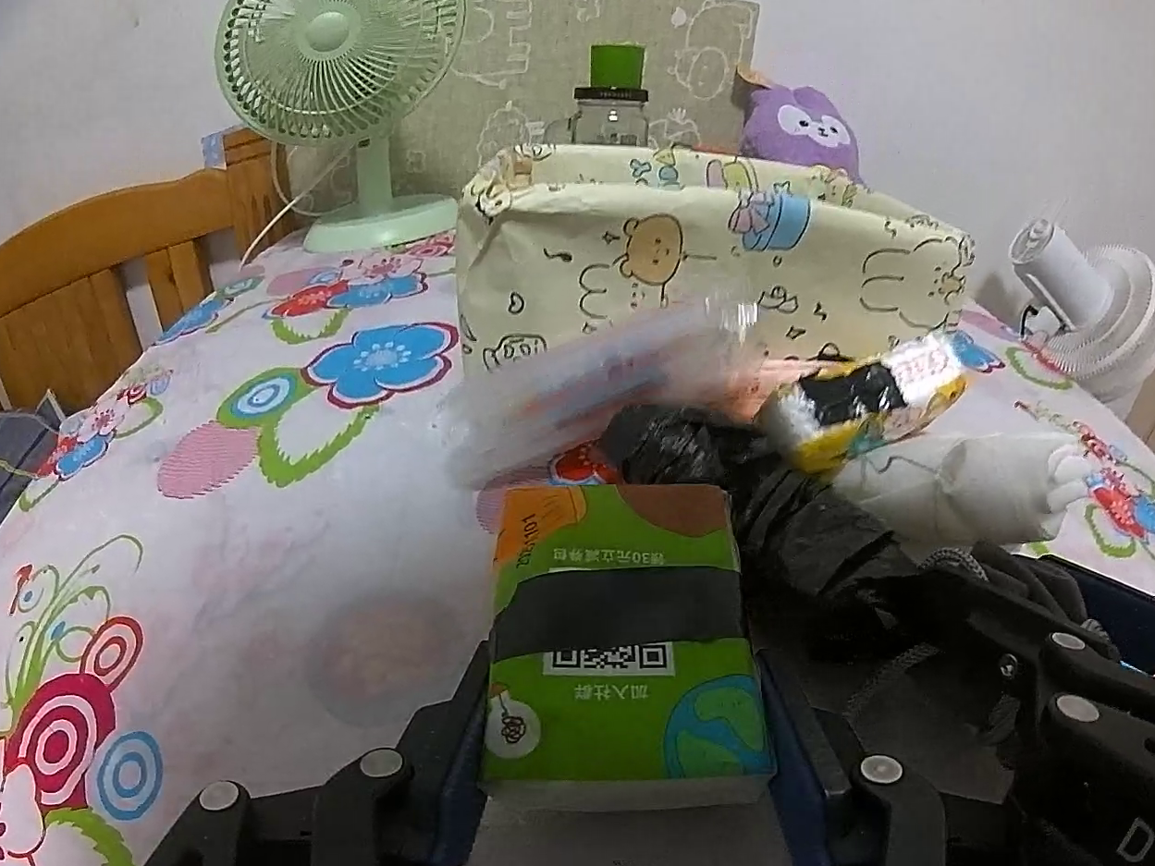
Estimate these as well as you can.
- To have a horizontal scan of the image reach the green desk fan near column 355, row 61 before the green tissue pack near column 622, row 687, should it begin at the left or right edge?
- left
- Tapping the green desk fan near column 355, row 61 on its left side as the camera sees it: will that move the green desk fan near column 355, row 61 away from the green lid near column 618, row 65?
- no
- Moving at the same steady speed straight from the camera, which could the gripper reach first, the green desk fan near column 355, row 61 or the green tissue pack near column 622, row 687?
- the green tissue pack
